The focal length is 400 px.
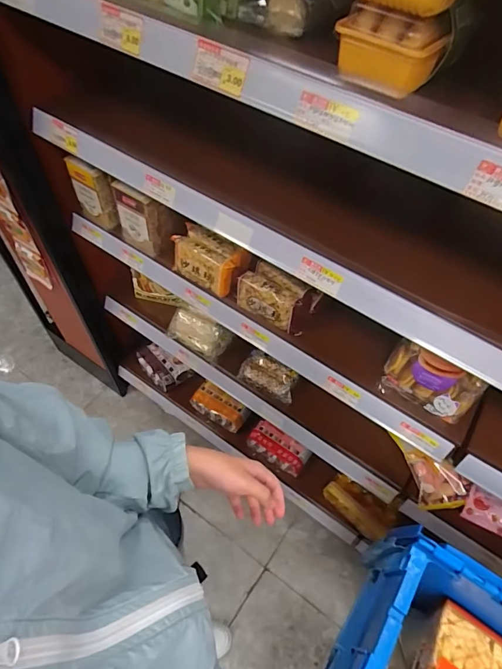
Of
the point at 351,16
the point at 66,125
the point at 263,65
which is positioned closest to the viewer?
the point at 351,16

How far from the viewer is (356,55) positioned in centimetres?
37.4

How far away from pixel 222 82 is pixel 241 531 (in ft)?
4.03

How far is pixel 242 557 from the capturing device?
1.23 m

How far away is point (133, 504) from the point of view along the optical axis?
42.6cm

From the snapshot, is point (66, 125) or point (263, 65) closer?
point (263, 65)

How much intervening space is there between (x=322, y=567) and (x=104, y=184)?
3.936 feet

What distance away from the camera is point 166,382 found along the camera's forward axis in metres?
1.32

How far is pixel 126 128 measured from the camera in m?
0.64

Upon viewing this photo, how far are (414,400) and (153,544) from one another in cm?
45.7

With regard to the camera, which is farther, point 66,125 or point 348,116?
point 66,125

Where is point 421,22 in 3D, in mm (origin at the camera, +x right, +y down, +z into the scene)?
(143, -262, 338)

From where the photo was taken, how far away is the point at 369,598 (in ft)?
1.72

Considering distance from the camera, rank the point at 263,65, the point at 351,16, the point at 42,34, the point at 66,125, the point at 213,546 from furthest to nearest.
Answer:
the point at 213,546, the point at 66,125, the point at 42,34, the point at 263,65, the point at 351,16

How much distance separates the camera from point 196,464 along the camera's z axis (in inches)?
17.52

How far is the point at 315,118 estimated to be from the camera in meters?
0.40

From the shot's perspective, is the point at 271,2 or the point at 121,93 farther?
the point at 121,93

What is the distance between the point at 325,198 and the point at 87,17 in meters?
0.37

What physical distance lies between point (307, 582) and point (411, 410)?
2.685 ft

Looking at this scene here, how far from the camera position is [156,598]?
0.31 m

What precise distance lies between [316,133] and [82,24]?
34.6 centimetres

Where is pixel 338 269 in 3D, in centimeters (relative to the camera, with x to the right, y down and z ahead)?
(11.5, -8.6, 53.3)

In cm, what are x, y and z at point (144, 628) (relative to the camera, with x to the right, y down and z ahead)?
(-7.6, 20.9, 28.6)
